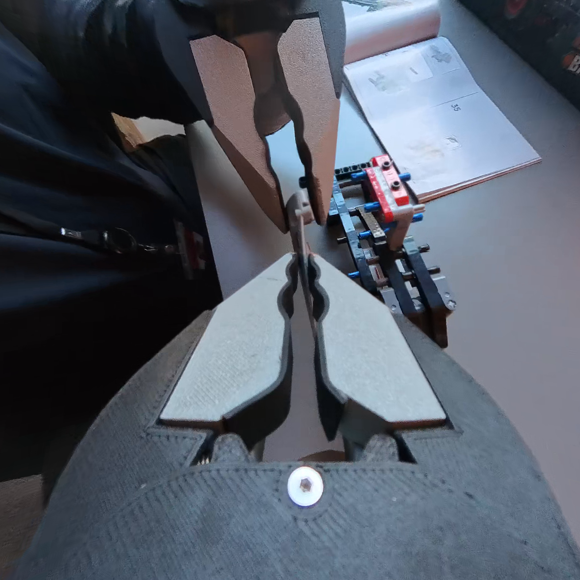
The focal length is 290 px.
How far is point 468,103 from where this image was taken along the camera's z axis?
0.290m

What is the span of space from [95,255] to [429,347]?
1.011ft

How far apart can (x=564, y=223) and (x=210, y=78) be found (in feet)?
0.964

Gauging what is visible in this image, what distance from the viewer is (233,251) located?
0.262m

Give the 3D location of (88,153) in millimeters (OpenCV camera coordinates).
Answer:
(-208, -144, 314)

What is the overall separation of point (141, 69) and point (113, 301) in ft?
0.723

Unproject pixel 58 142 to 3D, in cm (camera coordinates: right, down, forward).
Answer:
(-21.8, -14.1, 28.7)

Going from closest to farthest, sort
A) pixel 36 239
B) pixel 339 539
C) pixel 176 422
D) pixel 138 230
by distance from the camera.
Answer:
pixel 339 539 < pixel 176 422 < pixel 36 239 < pixel 138 230

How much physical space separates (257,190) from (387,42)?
1.005ft

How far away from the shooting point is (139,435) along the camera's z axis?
63 mm

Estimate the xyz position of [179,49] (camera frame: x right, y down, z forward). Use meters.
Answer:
(-0.053, -0.119, 0.144)

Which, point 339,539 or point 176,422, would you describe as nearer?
point 339,539

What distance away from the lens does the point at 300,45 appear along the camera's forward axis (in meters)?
0.146

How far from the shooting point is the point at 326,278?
0.112 m

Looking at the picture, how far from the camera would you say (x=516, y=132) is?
0.894 ft

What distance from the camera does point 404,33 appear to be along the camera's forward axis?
1.038ft

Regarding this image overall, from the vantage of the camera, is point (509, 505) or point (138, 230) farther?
point (138, 230)

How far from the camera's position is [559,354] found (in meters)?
0.205

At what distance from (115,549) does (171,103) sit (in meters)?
0.343

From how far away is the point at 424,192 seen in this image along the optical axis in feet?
0.847

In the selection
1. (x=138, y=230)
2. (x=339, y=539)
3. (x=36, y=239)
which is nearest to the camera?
(x=339, y=539)

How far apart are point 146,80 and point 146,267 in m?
0.182
